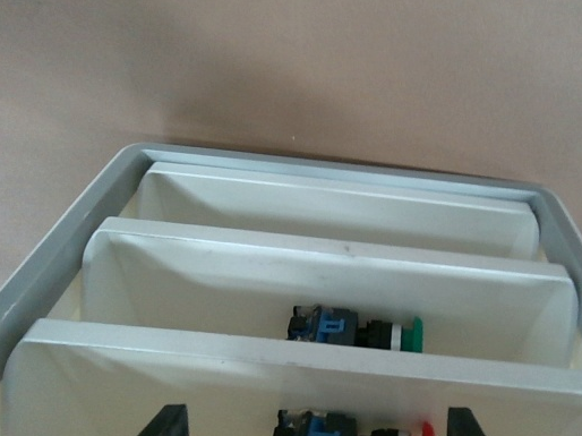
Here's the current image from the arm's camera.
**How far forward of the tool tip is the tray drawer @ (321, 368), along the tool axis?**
22 millimetres more.

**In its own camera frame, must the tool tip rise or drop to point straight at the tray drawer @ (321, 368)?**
Camera frame says up.

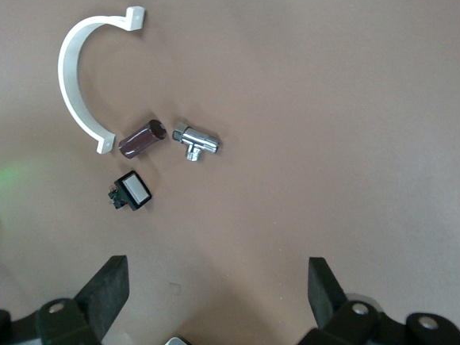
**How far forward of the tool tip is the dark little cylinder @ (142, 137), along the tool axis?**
239 millimetres more.

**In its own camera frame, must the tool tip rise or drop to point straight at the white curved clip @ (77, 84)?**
Camera frame says up.

